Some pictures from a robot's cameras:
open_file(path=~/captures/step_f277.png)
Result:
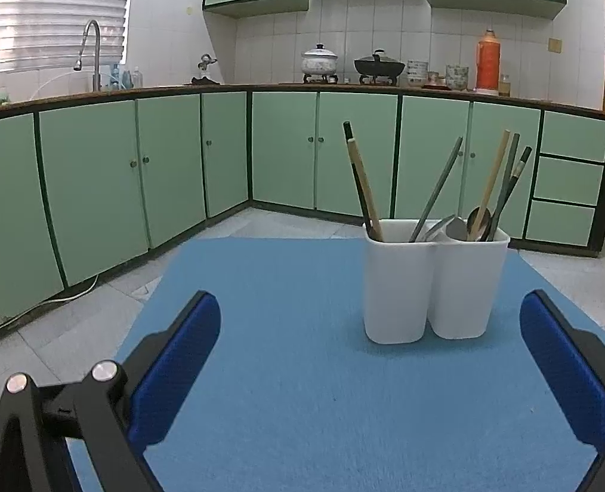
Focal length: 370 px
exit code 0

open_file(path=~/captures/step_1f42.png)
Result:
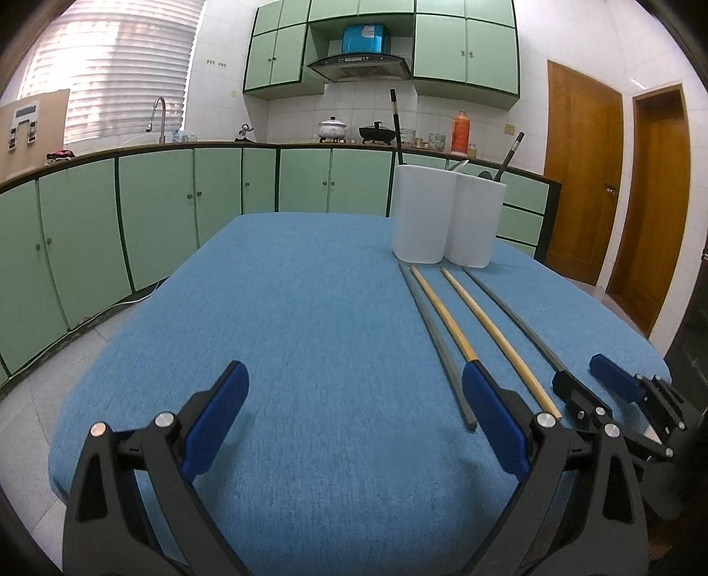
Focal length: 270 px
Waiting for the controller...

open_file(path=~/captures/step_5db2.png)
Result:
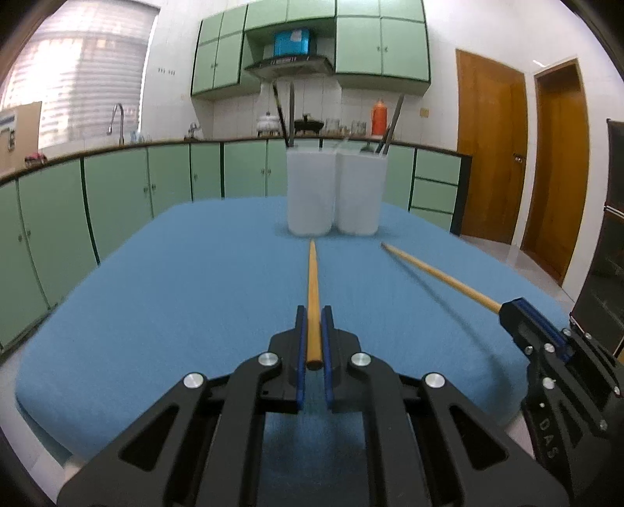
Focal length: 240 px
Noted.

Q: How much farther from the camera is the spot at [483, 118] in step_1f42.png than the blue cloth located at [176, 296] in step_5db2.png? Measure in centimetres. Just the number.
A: 161.3
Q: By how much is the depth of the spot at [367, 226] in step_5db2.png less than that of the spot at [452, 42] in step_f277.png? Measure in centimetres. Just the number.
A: 156.3
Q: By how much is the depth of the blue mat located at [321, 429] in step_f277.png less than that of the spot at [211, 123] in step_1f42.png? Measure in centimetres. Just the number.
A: 144.6
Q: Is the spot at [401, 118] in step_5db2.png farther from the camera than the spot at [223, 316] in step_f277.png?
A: yes
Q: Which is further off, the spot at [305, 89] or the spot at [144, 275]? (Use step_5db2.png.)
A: spot at [305, 89]
